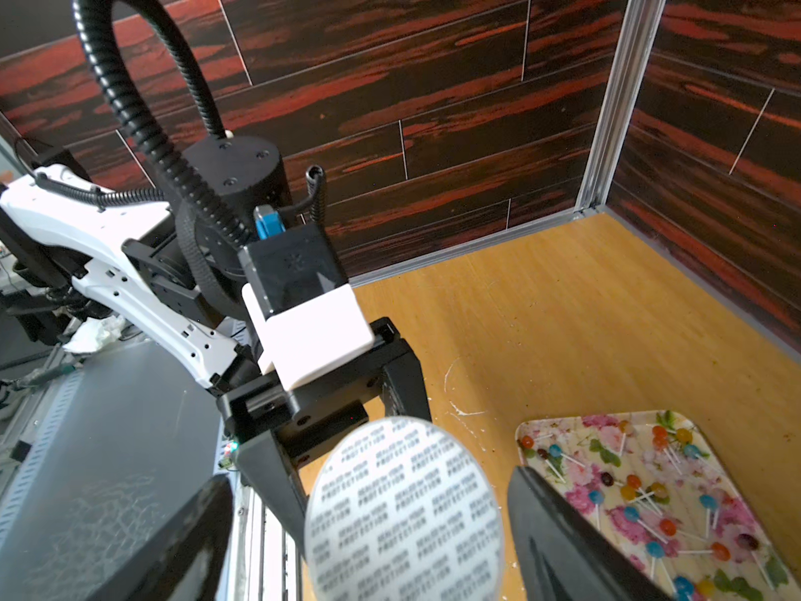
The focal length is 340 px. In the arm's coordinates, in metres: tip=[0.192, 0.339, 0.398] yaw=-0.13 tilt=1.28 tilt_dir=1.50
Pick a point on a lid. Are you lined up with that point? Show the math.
Lid: pixel (402, 510)
Spot straight below the gripper: (366, 489)
Offset right in the image ≈ 0.010 m
Offset up in the image ≈ -0.006 m
Image right, in the arm's axes = (cos(yaw), sin(yaw)) = (cos(-0.13), sin(-0.13)) = (0.992, -0.130)
Image up, in the arm's axes = (-sin(yaw), cos(yaw)) = (0.130, 0.992)
Move = offset right · image right + offset up · image up = 0.010 · (0.992, -0.130) + (-0.006) · (0.130, 0.992) = (0.009, -0.007) m
Target = tip + move = (0.192, 0.339) + (0.009, -0.007) = (0.201, 0.332) m
Length of the move = √(0.009² + (-0.007)²) = 0.011 m
Lined up (within 0.02 m)? 0.011 < 0.02, so yes
